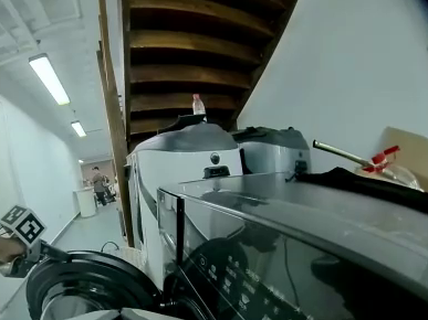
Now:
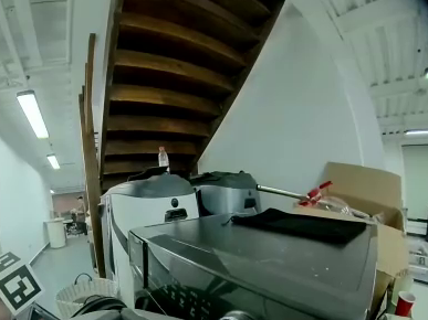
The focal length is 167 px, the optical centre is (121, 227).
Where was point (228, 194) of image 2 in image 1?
[276, 154]
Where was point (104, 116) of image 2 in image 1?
[125, 68]
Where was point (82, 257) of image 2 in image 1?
[111, 225]
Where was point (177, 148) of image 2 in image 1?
[213, 101]
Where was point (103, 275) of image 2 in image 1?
[132, 244]
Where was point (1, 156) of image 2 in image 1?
[22, 127]
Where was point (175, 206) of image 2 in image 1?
[215, 163]
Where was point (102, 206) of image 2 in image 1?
[128, 168]
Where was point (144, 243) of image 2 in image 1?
[179, 201]
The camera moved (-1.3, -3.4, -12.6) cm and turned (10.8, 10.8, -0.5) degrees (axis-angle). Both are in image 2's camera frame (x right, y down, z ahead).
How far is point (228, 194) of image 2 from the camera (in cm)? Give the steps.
In image 1: (276, 154)
Lens distortion: too large to triangulate
Estimated depth ≈ 110.3 cm
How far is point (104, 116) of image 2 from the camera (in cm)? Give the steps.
In image 1: (125, 68)
Lens distortion: too large to triangulate
Estimated depth ≈ 122.3 cm
